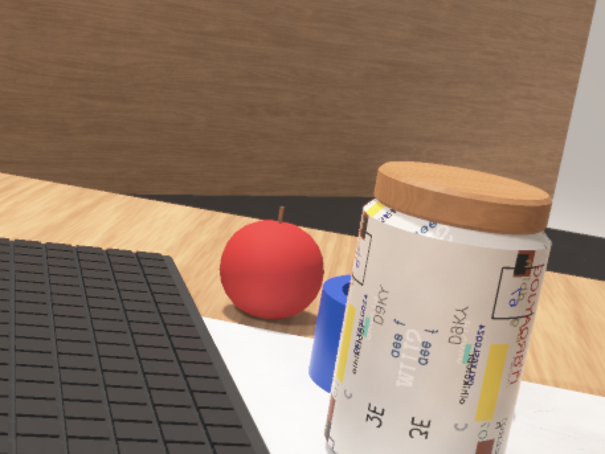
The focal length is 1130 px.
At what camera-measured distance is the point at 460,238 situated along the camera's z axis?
45.0 cm

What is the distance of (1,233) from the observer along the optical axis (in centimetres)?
79.1

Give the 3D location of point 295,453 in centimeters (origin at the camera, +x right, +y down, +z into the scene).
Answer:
(-0.3, 10.0, 49.6)

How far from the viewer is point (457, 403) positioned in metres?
0.463

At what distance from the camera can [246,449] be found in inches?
17.74

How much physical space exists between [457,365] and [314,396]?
0.423 ft

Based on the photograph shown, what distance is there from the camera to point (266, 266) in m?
0.662

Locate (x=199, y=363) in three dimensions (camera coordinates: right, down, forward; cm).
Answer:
(-5.0, 6.6, 54.4)

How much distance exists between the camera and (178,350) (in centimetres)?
55.6

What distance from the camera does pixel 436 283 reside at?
45.3cm

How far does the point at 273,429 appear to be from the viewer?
0.519 metres

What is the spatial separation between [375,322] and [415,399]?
0.036 m
